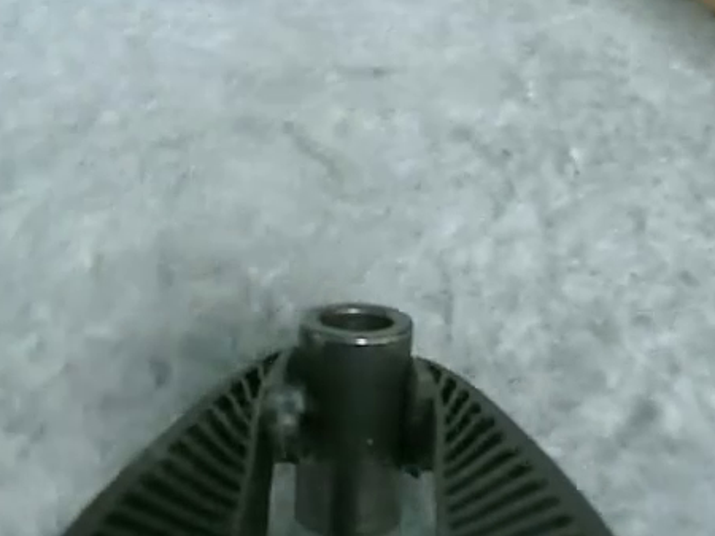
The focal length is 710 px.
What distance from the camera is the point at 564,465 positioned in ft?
0.447

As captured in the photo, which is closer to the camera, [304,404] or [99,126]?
[304,404]

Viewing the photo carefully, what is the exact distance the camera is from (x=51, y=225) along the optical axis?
0.729 ft

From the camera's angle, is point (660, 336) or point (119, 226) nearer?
point (660, 336)

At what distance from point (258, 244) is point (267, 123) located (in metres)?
0.044

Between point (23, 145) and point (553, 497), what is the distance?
0.223 metres

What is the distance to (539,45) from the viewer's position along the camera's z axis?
0.634ft

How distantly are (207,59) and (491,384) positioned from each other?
0.503 ft

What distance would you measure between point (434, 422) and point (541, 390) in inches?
1.86

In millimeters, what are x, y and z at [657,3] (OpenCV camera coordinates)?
(80, -71, 186)

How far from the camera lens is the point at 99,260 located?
0.207m

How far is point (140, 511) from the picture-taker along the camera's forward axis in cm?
8.7

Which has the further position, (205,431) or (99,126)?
(99,126)

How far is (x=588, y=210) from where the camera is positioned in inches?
6.38

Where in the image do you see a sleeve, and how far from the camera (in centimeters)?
(353, 412), 10.7 centimeters

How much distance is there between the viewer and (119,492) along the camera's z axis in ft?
0.292

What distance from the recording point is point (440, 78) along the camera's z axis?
20.0cm

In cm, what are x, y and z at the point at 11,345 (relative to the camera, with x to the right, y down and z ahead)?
(-9.3, 2.1, 20.0)
